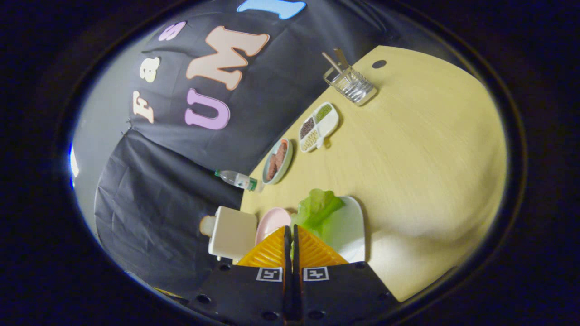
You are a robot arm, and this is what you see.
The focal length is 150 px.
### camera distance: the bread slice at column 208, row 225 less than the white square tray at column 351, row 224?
no

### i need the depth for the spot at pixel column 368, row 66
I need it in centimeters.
~34.5cm

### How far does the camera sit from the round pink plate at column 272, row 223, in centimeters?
~42.1cm

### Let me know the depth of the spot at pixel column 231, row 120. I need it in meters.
~0.757m

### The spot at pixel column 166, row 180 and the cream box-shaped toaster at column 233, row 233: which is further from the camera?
the spot at pixel column 166, row 180

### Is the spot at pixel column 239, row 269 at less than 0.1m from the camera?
yes

